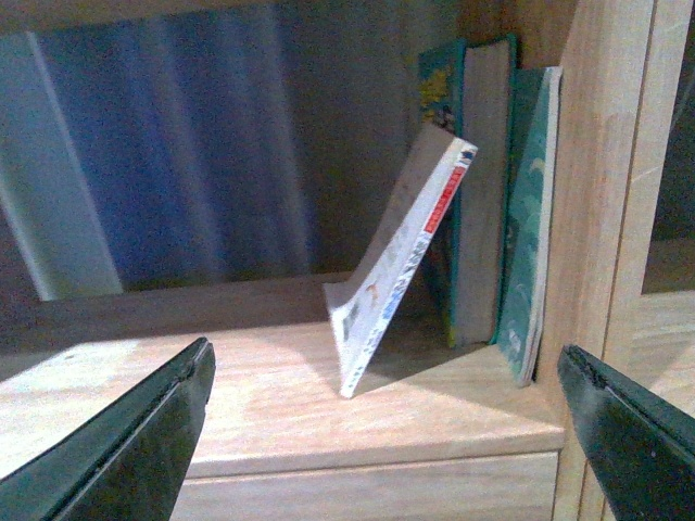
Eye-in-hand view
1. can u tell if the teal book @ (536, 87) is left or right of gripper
right
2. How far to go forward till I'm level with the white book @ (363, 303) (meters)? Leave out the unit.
0.226
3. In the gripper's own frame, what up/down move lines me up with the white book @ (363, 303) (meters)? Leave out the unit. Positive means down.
0.143
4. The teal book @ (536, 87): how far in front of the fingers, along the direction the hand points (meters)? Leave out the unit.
0.203
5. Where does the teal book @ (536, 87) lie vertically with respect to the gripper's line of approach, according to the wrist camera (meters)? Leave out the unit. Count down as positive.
-0.033
